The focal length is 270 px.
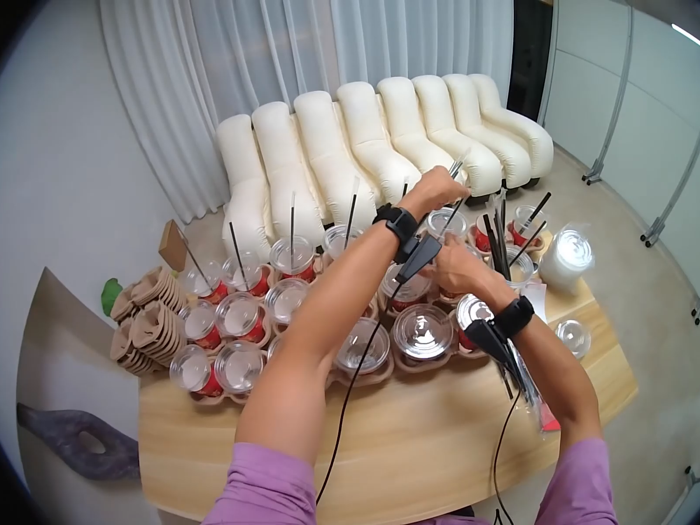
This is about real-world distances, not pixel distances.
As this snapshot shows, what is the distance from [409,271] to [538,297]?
1.191 ft

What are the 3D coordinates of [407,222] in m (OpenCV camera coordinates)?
(0.067, -0.047, 0.312)

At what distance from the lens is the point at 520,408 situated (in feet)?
1.219

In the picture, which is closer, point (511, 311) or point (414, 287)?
point (511, 311)

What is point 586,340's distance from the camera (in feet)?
1.286

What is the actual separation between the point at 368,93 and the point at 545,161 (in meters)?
1.342

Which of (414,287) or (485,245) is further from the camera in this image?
(485,245)

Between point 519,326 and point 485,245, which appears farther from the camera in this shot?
point 485,245

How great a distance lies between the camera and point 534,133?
142.5 centimetres

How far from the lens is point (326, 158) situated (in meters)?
1.687

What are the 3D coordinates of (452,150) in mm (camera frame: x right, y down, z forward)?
(669, -738, 1578)

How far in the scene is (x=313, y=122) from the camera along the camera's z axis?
161.6 cm

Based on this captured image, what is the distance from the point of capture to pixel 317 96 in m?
1.554

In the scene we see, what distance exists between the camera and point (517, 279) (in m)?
0.487

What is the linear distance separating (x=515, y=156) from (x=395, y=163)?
3.052 feet

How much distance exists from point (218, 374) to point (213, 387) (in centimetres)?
7.1

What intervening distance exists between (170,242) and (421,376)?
1.746 m

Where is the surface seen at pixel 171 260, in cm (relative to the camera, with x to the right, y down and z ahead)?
(-117.1, -0.8, 147.9)

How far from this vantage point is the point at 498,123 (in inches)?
64.13

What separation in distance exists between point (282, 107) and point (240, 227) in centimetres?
89.0

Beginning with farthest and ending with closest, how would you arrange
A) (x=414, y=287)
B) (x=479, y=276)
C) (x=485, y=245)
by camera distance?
(x=485, y=245), (x=414, y=287), (x=479, y=276)

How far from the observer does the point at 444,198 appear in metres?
0.353

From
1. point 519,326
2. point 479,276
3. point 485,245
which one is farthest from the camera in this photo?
point 485,245
